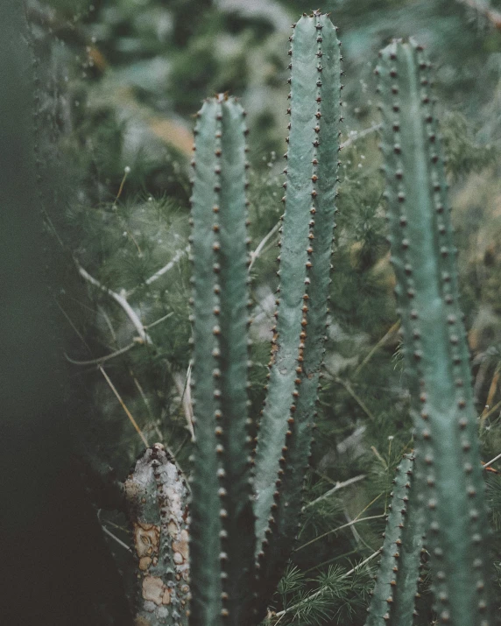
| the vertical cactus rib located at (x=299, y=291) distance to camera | 86.5 centimeters |
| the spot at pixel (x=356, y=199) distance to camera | 120.4 centimeters |
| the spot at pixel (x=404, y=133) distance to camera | 70.4 centimeters |
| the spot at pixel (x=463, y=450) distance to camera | 70.0 centimeters |
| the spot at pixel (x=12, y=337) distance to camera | 85.6 centimeters |
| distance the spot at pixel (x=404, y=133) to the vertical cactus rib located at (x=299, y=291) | 21.1 centimeters |
